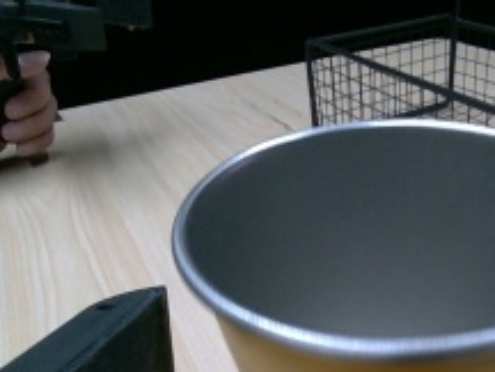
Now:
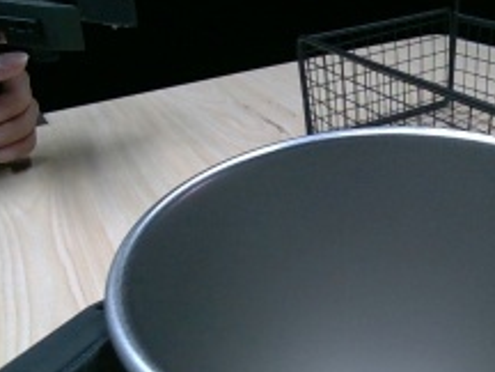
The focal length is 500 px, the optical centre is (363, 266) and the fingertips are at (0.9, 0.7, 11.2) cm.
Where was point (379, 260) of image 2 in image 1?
[387, 233]
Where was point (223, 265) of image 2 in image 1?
[255, 230]
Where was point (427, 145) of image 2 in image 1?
[427, 136]
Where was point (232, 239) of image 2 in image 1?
[263, 209]
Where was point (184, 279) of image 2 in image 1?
[225, 238]
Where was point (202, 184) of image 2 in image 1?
[238, 166]
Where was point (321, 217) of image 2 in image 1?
[338, 193]
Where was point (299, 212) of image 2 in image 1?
[318, 188]
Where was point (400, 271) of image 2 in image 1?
[405, 243]
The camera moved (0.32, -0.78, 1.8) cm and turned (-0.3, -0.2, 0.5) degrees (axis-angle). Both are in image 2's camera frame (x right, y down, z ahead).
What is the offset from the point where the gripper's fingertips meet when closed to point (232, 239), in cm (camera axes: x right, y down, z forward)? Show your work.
In image 1: (263, 209)
Lens distortion: small
Corrected for the turn = (263, 209) rotated by (0.3, 0.2, -0.5) degrees = (264, 207)
Disparity in x = 264 − 232 = 32 px
Pixels from centre = 264 − 363 = -99 px
Depth = (focal length × move right − pixels from centre × move ahead) ÷ disparity = (500 × 0.32 − (-99) × 1.8) ÷ 32 = (160 − (-178.2)) ÷ 32 = 338.2 ÷ 32 = 10.6 cm
Right of the camera = (x − centre x) × depth ÷ focal length = (232 − 363) × 10.6 ÷ 500 = -2.8 cm
Down from the camera = (y − centre y) × depth ÷ focal length = (239 − 266) × 10.6 ÷ 500 = -0.6 cm
From the fingertips = (right, down, depth) − fingertips = (-2.8, -0.6, 10.6) − (0.9, 0.7, 11.2) = (-3.7, -1.3, -0.6) cm
Would the fingertips close on that exact spot? maybe
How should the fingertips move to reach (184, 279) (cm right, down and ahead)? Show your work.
In image 1: (225, 238)
Lens distortion: small
Corrected for the turn = (225, 238) rotated by (0.3, 0.2, -0.5) degrees = (227, 237)
Disparity in x = 227 − 184 = 43 px
Pixels from centre = 227 − 363 = -136 px
Depth = (focal length × move right − pixels from centre × move ahead) ÷ disparity = (500 × 0.32 − (-136) × 1.8) ÷ 43 = (160 − (-244.8)) ÷ 43 = 404.8 ÷ 43 = 9.4 cm
Right of the camera = (x − centre x) × depth ÷ focal length = (184 − 363) × 9.4 ÷ 500 = -3.4 cm
Down from the camera = (y − centre y) × depth ÷ focal length = (279 − 266) × 9.4 ÷ 500 = 0.2 cm
From the fingertips = (right, down, depth) − fingertips = (-3.4, 0.2, 9.4) − (0.9, 0.7, 11.2) = (-4.3, -0.5, -1.8) cm
Would the fingertips close on that exact spot? maybe
